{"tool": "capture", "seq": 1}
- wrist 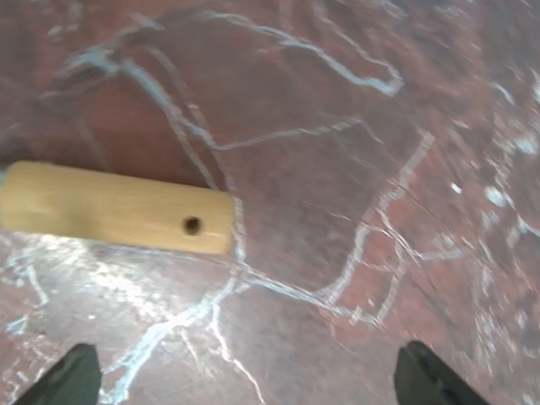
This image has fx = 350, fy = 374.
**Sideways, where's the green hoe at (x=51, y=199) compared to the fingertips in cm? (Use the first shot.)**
Just about 6.5 cm to the left.

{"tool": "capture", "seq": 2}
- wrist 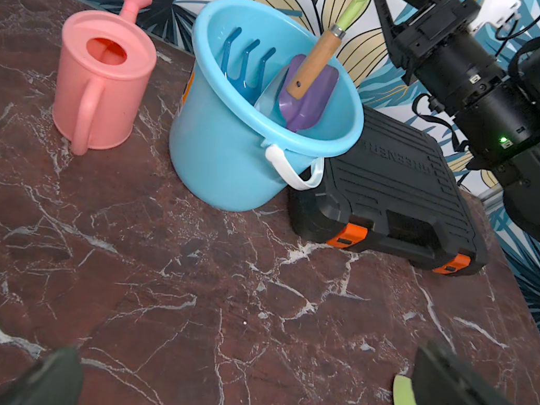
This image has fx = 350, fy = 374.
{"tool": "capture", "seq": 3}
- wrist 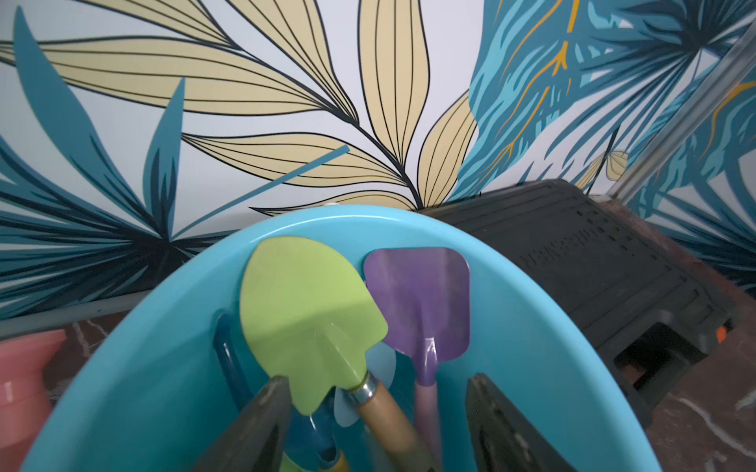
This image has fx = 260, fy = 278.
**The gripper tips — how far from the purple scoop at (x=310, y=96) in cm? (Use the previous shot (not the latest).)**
Around 39.2 cm to the purple scoop at (x=310, y=96).

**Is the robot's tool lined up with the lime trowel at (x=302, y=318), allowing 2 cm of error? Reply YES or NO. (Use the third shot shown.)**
NO

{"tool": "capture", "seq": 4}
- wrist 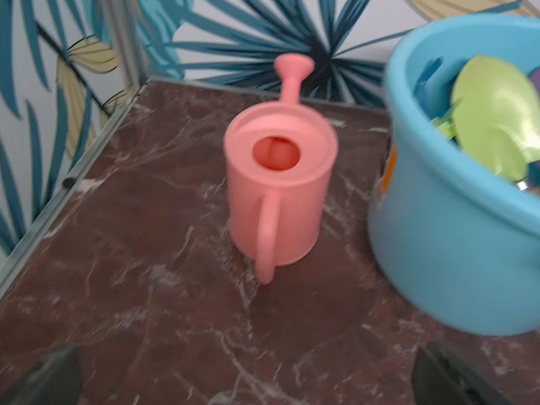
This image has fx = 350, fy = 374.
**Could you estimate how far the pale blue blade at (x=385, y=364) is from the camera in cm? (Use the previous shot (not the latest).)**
I'd say 21.2 cm.

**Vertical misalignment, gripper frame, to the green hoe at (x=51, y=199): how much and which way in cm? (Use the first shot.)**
I'd say 2.4 cm up.

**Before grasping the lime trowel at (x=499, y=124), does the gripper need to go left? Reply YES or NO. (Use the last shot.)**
NO

